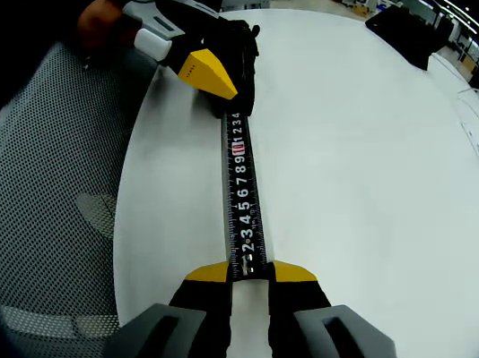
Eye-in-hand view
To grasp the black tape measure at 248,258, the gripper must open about 2.3 centimeters.
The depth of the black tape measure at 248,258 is 10.8 centimeters.
